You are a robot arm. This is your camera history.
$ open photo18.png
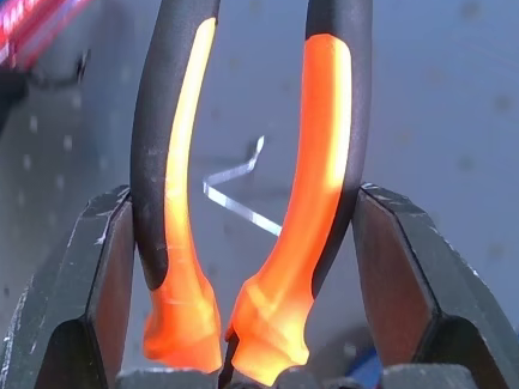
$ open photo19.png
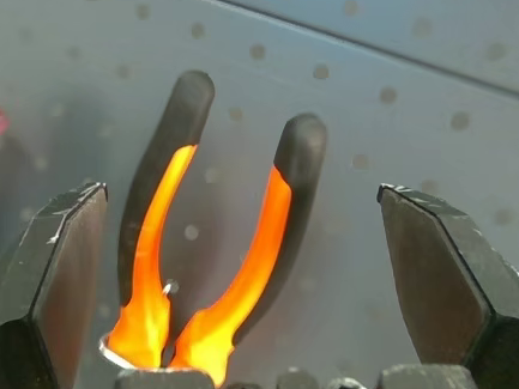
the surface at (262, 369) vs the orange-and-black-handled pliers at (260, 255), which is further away The surface at (262, 369).
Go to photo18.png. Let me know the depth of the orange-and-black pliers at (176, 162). 0.114 meters.
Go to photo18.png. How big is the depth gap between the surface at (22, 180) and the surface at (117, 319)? 0.160 meters.
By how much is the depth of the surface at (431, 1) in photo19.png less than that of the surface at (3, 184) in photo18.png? 0.104 meters.
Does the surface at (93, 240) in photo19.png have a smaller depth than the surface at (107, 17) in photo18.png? Yes.
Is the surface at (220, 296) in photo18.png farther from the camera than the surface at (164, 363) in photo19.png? Yes.
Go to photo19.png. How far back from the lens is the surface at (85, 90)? 0.187 meters.
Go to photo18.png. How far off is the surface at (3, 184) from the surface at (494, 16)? 0.258 meters.
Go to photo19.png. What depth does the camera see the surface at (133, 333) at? 0.154 meters.
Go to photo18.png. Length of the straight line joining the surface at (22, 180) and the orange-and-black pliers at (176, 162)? 0.186 meters.
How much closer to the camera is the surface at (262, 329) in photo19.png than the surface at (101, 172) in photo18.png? 0.054 meters.
